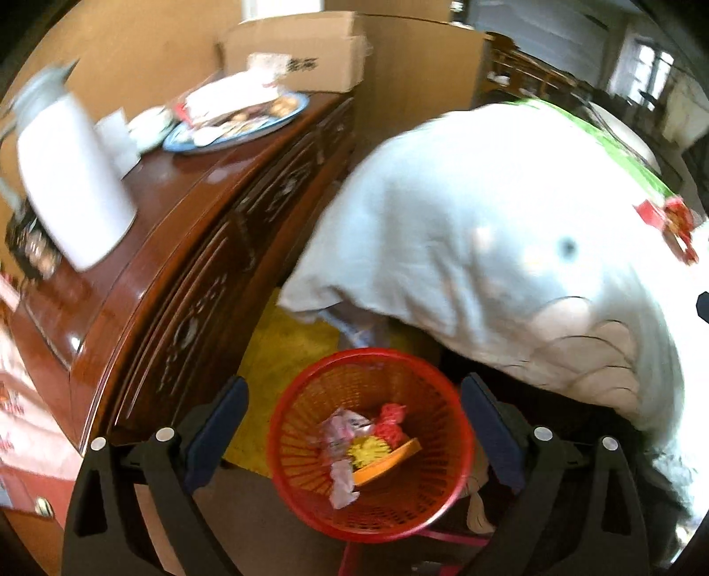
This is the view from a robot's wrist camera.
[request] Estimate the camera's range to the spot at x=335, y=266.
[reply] That's 0.230 metres.
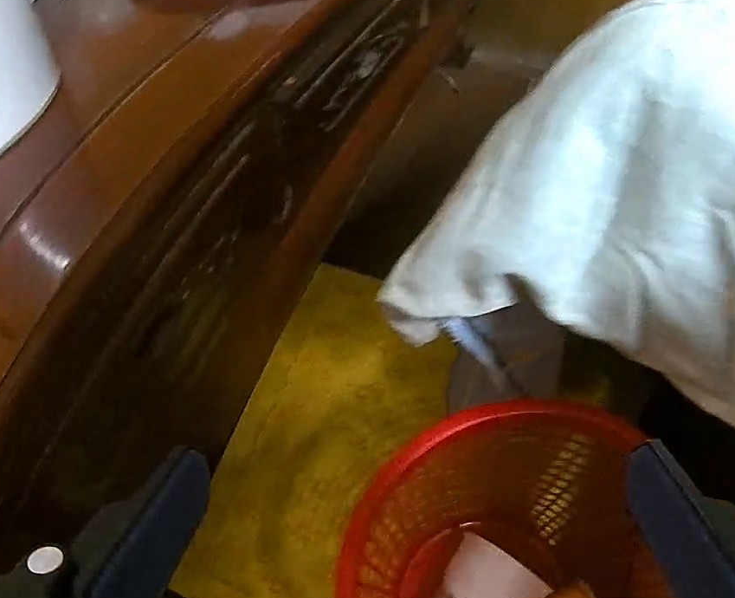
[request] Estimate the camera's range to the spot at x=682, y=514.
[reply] That's 0.079 metres.
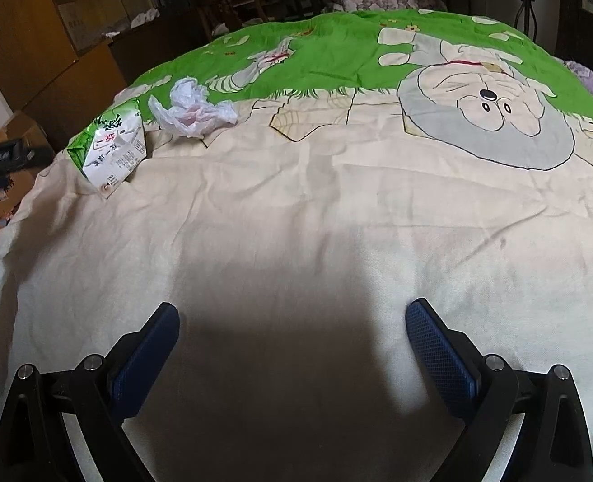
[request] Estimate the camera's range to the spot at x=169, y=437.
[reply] That's 0.088 metres.
